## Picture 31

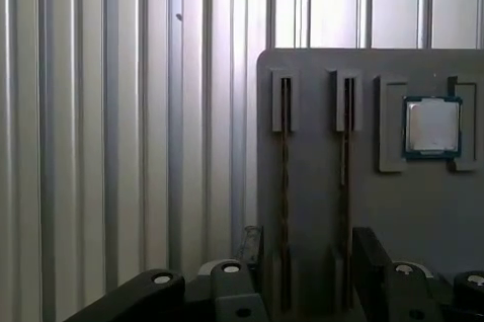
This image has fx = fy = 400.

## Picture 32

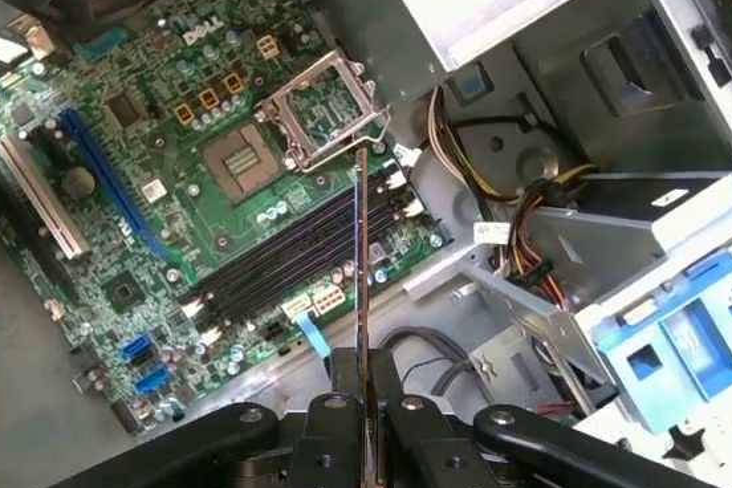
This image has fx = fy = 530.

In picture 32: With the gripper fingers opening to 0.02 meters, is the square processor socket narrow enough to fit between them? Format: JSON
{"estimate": false}

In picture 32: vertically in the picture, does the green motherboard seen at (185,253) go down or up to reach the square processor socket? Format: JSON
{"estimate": "up"}

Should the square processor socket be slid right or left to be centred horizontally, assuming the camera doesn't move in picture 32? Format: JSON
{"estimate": "right"}

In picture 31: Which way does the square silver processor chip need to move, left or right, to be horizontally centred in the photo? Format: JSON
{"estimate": "left"}

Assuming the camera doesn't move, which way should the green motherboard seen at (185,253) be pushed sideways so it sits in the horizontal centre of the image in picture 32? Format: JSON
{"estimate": "right"}

